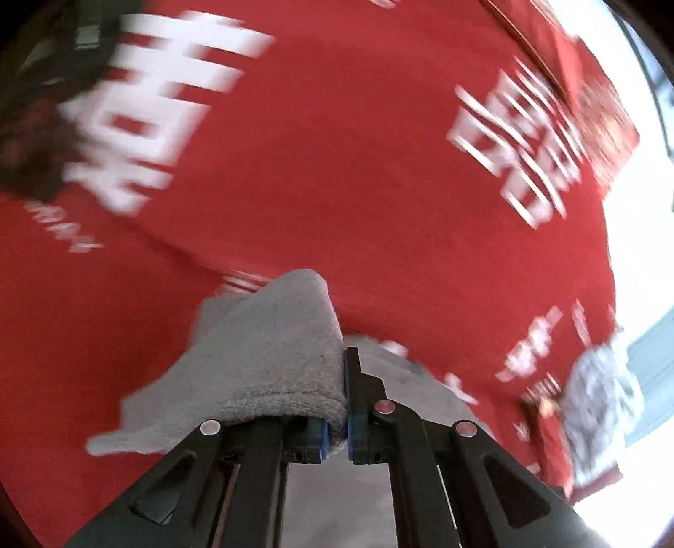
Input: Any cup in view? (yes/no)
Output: No
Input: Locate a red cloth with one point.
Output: (337, 169)
